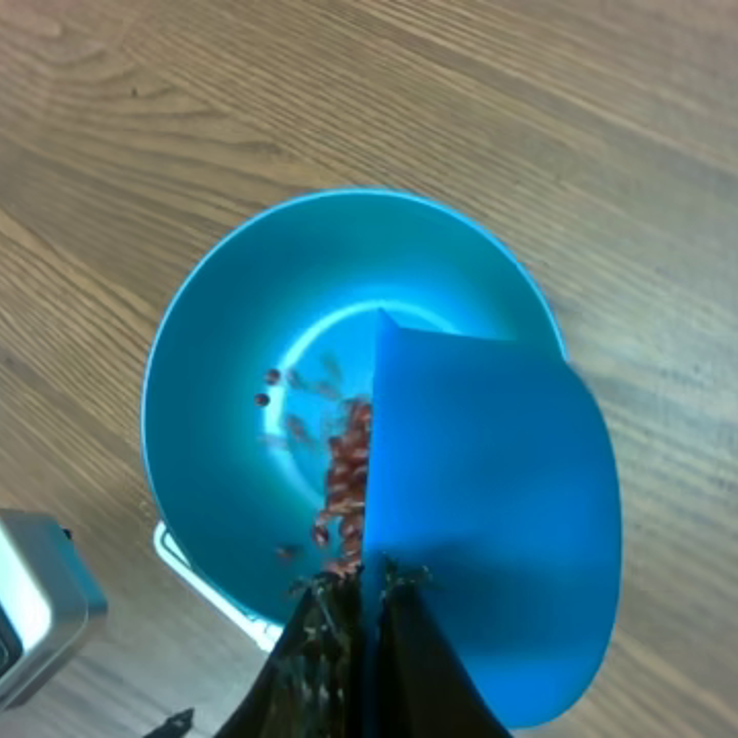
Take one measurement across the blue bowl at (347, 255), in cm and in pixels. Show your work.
True size ≈ 16.4 cm
Opposite edges: (163, 517), (471, 222)
Apparent size = sqrt((471 - 163)^2 + (517 - 222)^2) = 426 px
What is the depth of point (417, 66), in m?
0.37
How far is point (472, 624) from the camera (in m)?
0.10
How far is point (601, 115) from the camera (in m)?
0.34
